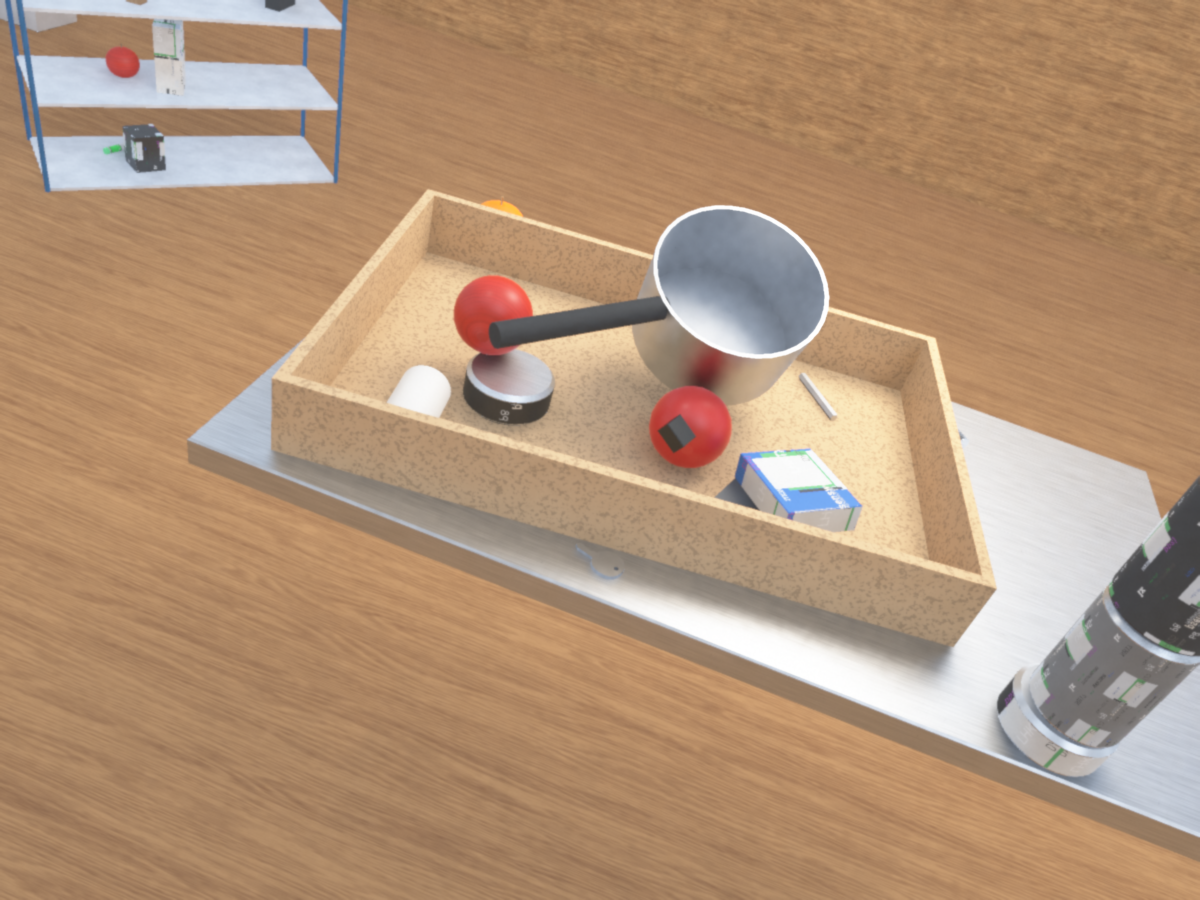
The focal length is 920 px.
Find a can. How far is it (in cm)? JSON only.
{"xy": [508, 387], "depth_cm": 85.5}
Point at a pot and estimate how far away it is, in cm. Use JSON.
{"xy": [716, 295], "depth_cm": 95.8}
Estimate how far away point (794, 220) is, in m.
3.17
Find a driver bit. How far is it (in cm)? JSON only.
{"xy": [818, 397], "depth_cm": 102.1}
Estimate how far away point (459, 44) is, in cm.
377.8
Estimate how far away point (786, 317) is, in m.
0.95
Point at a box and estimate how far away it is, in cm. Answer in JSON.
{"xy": [798, 489], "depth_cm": 79.5}
